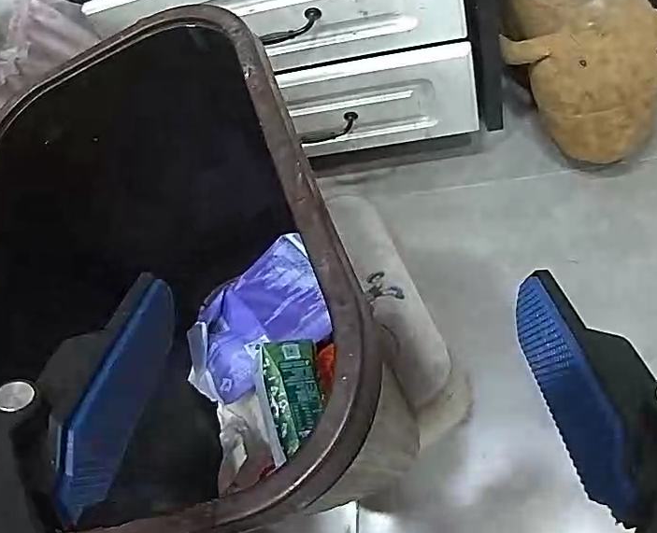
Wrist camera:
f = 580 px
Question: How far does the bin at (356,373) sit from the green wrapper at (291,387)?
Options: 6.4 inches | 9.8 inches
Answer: 9.8 inches

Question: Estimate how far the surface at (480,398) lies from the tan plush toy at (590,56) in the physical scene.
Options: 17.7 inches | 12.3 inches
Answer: 17.7 inches

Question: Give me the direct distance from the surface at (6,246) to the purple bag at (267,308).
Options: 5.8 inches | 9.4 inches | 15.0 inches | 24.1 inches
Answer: 9.4 inches

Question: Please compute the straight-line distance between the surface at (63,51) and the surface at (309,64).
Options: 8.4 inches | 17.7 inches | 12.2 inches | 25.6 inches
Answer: 12.2 inches

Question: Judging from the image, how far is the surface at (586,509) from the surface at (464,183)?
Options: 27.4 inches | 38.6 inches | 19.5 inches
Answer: 19.5 inches

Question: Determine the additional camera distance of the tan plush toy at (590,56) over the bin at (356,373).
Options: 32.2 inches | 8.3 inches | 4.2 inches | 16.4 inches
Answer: 16.4 inches

